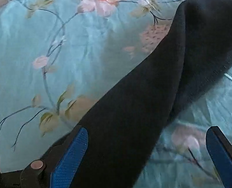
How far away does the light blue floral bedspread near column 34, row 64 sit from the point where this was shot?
Approx. 27.4 centimeters.
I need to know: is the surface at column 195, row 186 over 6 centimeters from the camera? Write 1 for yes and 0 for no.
1
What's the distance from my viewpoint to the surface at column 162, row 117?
Approx. 15.2 centimeters.
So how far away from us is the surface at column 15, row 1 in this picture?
Approx. 34.4 centimeters.
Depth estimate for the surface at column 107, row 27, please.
Approx. 27.0 centimeters.
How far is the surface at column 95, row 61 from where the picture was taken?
Approx. 24.2 centimeters.
